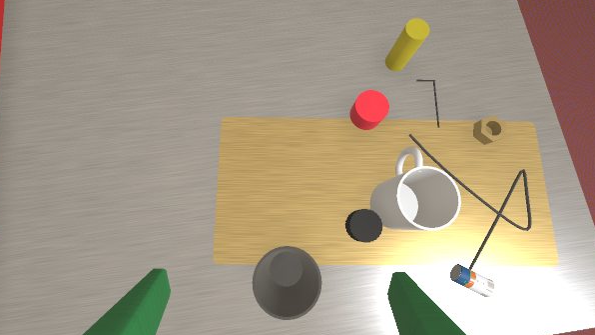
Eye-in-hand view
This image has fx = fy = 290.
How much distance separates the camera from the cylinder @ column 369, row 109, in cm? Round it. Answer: around 44 centimetres
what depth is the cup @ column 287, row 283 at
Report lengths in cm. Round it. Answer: around 42 centimetres
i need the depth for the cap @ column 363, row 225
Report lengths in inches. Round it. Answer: around 16 inches
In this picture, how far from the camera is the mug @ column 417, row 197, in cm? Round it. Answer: around 45 centimetres
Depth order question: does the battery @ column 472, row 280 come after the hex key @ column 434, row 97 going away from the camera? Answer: no
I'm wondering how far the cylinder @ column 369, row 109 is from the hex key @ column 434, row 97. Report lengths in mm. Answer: around 133 millimetres
